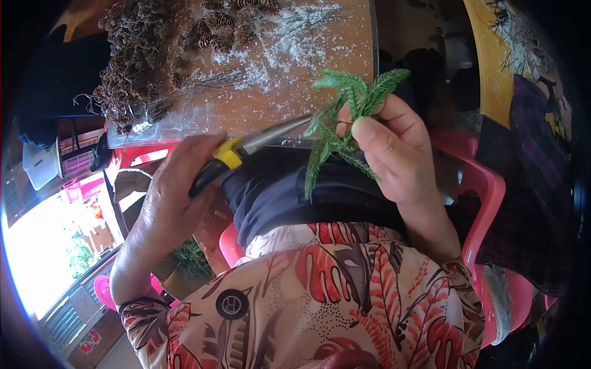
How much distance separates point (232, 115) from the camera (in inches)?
10.48

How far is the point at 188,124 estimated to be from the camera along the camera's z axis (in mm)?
290

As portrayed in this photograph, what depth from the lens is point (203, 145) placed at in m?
0.15

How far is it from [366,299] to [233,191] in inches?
13.91

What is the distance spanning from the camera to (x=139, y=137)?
33.6 cm

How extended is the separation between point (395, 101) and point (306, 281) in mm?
197

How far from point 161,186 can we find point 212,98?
0.20m

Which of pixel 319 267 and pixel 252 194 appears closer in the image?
pixel 319 267

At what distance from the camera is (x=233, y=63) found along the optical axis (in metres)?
0.23

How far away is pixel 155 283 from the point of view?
0.67m

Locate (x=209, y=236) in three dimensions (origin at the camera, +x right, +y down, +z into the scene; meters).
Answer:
(-0.229, 0.128, 0.475)

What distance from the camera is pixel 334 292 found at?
172 millimetres

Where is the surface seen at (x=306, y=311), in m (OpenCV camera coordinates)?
(0.014, 0.125, 0.165)

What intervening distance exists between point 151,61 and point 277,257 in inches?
17.05

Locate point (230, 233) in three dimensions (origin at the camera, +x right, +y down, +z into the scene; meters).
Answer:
(-0.148, 0.105, 0.426)

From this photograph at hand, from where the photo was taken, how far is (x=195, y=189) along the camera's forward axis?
0.16 m

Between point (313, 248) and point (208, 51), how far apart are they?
34.6 cm

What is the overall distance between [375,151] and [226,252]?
40.8cm

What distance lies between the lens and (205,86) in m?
0.26
